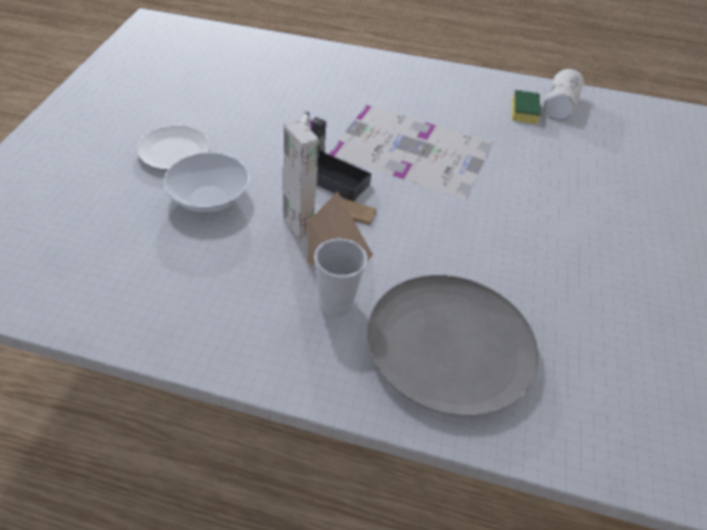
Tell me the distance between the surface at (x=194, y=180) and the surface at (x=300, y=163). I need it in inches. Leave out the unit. 11.5
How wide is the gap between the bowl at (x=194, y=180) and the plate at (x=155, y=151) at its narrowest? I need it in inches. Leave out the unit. 0.9
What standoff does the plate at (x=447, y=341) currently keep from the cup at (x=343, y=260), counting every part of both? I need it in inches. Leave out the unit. 1.3
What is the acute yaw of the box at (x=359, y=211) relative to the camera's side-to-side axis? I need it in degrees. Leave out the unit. 18
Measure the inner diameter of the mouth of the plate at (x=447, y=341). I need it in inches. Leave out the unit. 10.2
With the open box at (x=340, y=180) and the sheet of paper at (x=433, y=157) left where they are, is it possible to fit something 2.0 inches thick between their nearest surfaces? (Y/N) N
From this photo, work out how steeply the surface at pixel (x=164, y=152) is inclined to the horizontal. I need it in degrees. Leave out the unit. 0
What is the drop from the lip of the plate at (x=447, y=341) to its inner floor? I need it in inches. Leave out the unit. 0.7
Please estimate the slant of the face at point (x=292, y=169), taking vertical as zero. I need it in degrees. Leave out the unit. 0
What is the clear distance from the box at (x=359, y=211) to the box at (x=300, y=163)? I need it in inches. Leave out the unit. 2.3
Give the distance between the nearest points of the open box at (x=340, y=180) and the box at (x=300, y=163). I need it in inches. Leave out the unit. 3.4
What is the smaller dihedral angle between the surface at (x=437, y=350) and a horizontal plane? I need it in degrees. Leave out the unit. 0
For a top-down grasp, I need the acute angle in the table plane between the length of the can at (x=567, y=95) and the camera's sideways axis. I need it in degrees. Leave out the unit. 67
